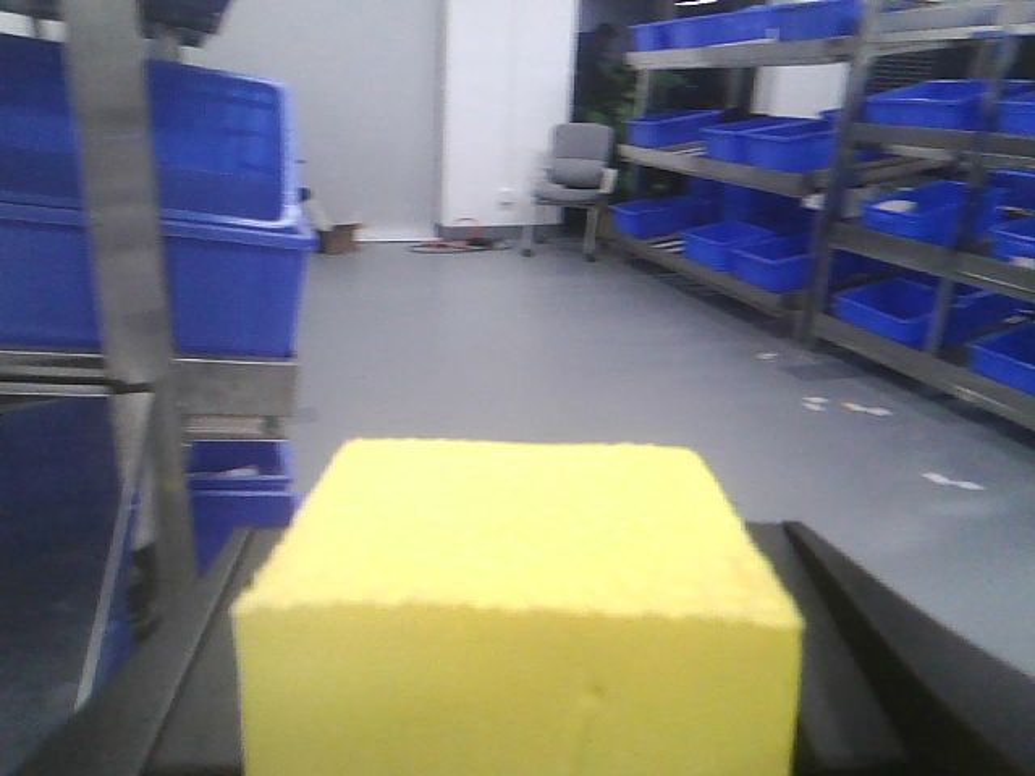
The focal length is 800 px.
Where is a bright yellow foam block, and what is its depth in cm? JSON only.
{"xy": [510, 535], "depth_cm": 8.2}
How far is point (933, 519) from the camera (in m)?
2.245
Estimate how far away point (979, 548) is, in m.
2.109
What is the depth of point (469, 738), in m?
0.073
